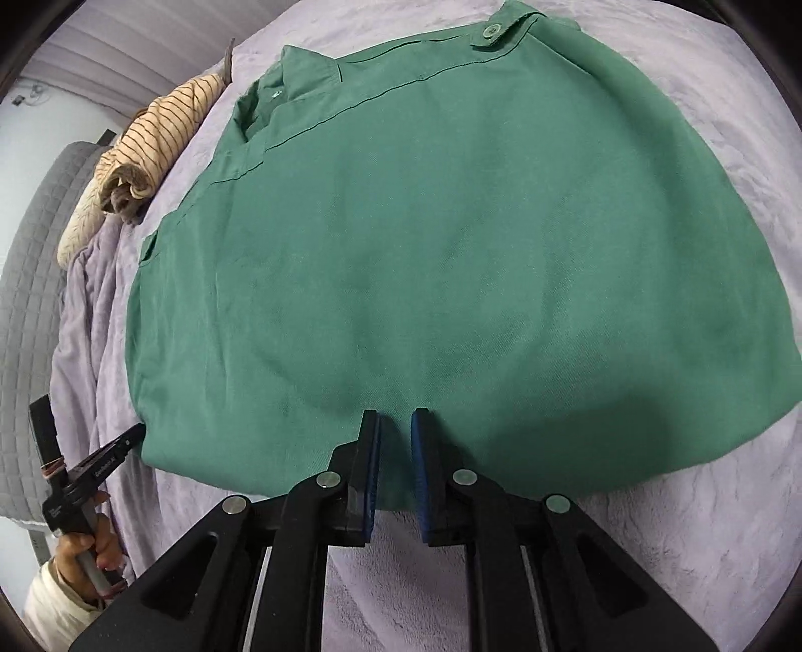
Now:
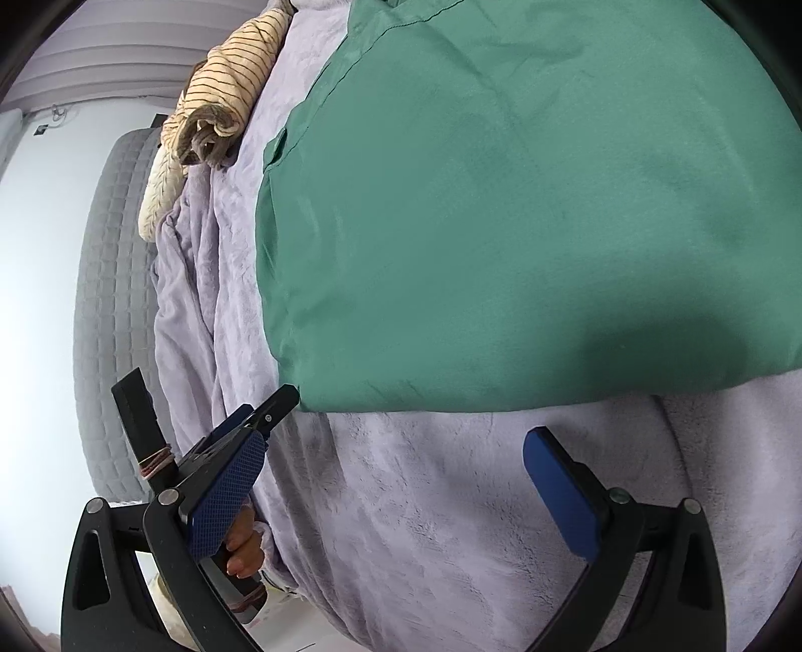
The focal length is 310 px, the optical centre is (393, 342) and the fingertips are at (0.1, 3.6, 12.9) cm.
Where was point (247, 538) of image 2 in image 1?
[108, 541]
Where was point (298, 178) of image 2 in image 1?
[157, 285]
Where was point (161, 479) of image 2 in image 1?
[57, 480]
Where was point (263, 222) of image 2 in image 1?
[132, 312]
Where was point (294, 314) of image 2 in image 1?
[143, 391]
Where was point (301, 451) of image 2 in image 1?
[142, 495]
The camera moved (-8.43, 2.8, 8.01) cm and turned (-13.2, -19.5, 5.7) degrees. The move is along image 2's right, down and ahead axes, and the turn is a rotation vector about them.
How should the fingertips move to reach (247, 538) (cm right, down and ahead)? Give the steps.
In image 1: (108, 541)
Lens distortion: too large to triangulate
Depth by eye ≈ 19.3 cm
Right of the camera ≈ -11.8 cm
Down from the camera ≈ 15.8 cm
From the fingertips = (right, down, depth) - fingertips = (-11.8, 15.8, 19.3) - (0.1, 3.6, 12.9) = (-11.9, 12.2, 6.4) cm
Between the fingers? no
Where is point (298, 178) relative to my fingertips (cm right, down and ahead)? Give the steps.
In image 1: (157, 285)
Lens distortion: too large to triangulate
Depth by eye ≈ 22.3 cm
Right of the camera ≈ -7.9 cm
Down from the camera ≈ -13.7 cm
From the fingertips = (right, down, depth) - fingertips = (-7.9, -13.7, 22.3) - (0.1, 3.6, 12.9) = (-8.0, -17.3, 9.4) cm
Between the fingers? no
